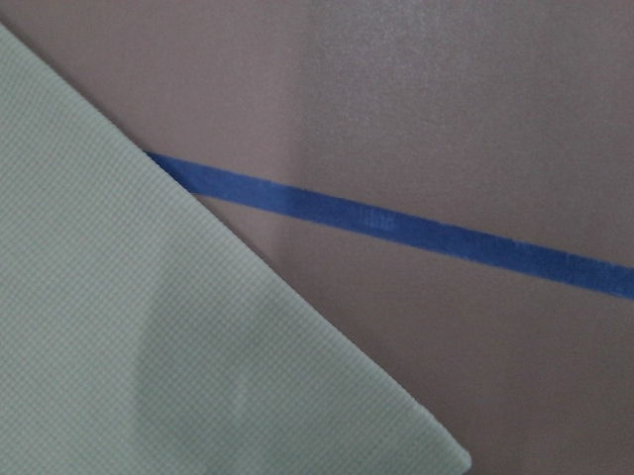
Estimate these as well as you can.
(1) In this picture, how far from the camera is the point at x=102, y=406 in cm?
Solution: 15.1
(2) How far apart, point to point, are the point at x=233, y=81 and the point at x=108, y=237 in cm?
Solution: 6.7
(3) What is the distance between the camera and the point at x=162, y=432 in cm?
Solution: 15.1
(4) How far away from the viewer does the point at x=170, y=345 sit in cm?
Solution: 15.1
